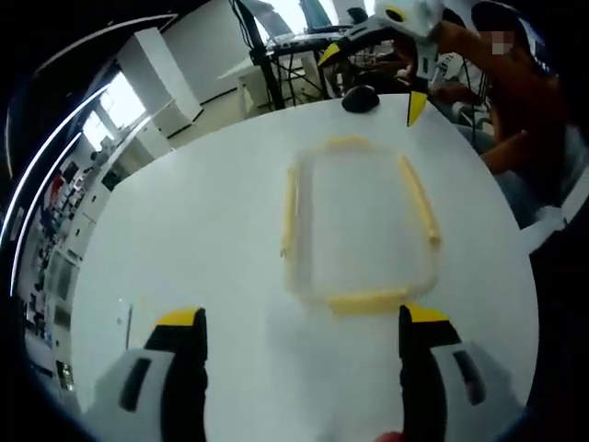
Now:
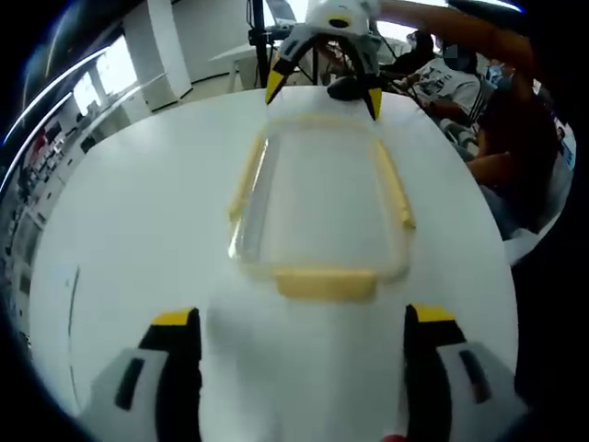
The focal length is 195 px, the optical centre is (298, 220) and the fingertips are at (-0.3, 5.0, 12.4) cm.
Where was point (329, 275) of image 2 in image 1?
[372, 296]
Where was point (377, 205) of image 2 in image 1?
[406, 225]
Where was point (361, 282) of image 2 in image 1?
[397, 297]
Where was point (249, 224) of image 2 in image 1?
[299, 258]
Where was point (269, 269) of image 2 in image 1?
[321, 297]
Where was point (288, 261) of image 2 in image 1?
[336, 287]
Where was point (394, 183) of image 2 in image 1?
[419, 202]
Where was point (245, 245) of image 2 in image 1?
[298, 278]
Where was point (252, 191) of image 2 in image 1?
[296, 224]
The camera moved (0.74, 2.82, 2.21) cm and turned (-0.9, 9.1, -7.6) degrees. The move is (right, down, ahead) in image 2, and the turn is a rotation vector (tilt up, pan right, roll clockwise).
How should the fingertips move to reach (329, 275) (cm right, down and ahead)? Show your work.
In image 1: (372, 296)
Lens distortion: too large to triangulate
Estimated depth: about 13.4 cm
Right of the camera = (x - centre x) * depth / focal length = (329 - 298) * 13.4 / 195 = 2.1 cm
Down from the camera = (y - centre y) * depth / focal length = (275 - 220) * 13.4 / 195 = 3.8 cm
Offset = (right, down, depth) - fingertips = (2.1, 3.8, 13.4) - (-0.3, 5.0, 12.4) = (2.4, -1.2, 1.0) cm
Would the fingertips close on that exact spot? maybe
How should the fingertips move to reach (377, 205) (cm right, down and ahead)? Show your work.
In image 1: (406, 225)
Lens distortion: too large to triangulate
Estimated depth: about 16.8 cm
Right of the camera: about 7.2 cm
Down from the camera: about -1.3 cm
Offset = (right, down, depth) - fingertips = (7.2, -1.3, 16.8) - (-0.3, 5.0, 12.4) = (7.5, -6.3, 4.4) cm
Would the fingertips close on that exact spot? no
